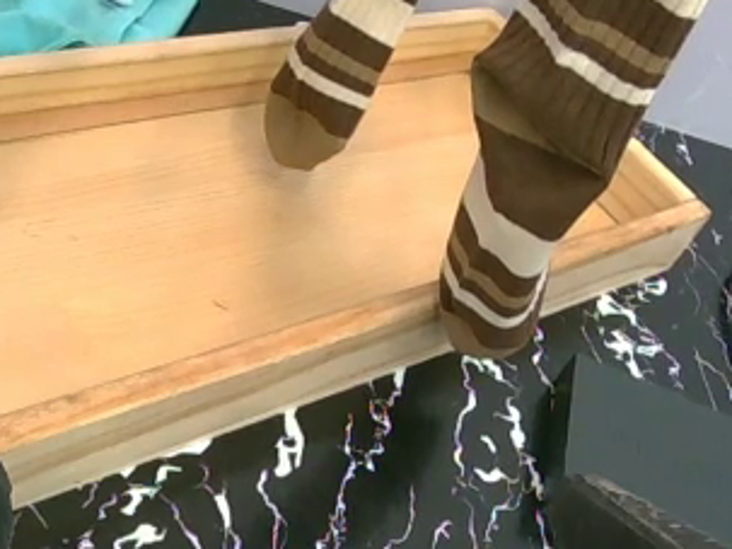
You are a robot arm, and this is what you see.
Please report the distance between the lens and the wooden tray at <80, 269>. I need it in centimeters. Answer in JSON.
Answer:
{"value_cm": 48.6}
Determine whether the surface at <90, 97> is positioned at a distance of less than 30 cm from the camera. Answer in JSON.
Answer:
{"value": false}
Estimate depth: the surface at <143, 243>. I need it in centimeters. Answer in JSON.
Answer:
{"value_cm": 51.4}
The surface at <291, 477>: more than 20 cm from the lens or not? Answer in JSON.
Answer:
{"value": true}
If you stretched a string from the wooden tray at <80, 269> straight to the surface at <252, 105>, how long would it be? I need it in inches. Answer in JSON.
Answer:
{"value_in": 7.8}
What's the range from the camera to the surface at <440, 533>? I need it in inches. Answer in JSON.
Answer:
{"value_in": 17.7}
